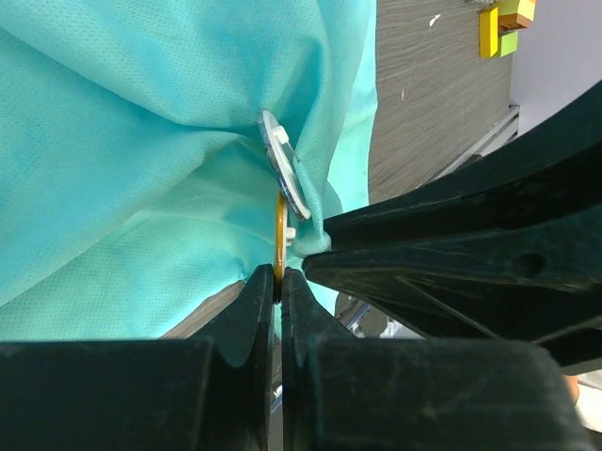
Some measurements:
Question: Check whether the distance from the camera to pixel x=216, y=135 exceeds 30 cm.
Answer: no

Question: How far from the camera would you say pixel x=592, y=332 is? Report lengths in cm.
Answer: 13.5

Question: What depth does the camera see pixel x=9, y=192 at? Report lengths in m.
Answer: 0.132

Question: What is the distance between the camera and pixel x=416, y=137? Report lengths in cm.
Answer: 39.5

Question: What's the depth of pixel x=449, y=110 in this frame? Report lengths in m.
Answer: 0.449

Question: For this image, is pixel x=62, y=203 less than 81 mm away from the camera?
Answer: no

